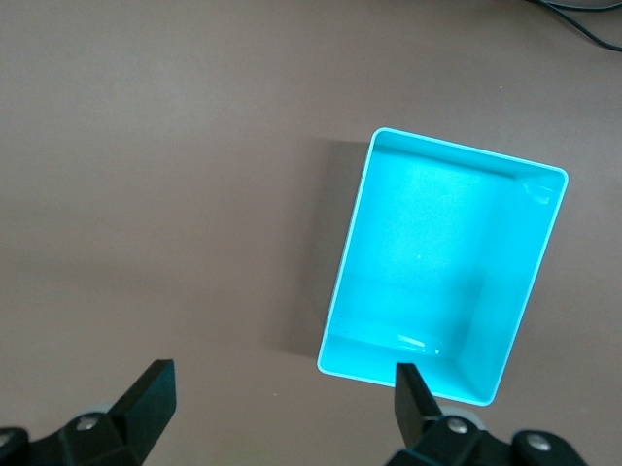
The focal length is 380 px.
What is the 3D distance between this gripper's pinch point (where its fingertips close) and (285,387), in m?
0.49

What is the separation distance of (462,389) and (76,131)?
0.67 m

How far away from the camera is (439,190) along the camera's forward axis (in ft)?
1.80

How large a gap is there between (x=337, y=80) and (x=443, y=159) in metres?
0.19

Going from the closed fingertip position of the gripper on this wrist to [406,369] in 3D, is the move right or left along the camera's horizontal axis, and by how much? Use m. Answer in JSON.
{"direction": "right", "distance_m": 0.045}

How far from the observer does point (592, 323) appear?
58.0 centimetres

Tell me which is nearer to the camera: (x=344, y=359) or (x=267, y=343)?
(x=344, y=359)

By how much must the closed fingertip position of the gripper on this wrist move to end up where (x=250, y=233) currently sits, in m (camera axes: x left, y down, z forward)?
(0.084, -0.061, 0.403)

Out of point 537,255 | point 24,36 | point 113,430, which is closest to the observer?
point 113,430

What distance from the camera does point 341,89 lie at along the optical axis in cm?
53.0

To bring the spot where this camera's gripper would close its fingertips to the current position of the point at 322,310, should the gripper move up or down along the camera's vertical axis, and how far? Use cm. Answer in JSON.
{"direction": "down", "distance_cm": 5.8}

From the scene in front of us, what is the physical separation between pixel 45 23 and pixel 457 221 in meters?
0.65

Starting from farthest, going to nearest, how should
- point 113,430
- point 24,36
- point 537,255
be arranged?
point 24,36, point 537,255, point 113,430

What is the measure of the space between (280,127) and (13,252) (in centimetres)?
46.0

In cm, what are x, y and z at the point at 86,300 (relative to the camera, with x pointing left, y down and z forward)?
(35.9, 10.5, 59.1)

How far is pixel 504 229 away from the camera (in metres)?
0.55

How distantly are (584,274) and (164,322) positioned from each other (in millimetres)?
654

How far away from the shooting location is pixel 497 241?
0.56 meters

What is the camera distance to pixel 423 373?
1.795 feet

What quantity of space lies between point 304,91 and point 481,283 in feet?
1.27

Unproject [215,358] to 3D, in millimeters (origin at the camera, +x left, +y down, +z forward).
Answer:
(158, 200, 603)

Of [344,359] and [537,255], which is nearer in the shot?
[537,255]

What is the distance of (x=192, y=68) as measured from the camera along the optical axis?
52.9 cm

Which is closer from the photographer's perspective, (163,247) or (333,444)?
(163,247)

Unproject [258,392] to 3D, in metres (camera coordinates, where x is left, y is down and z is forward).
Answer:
(0.090, 0.259, 0.612)

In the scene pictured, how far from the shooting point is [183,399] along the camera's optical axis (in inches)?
24.31

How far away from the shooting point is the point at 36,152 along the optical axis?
553mm
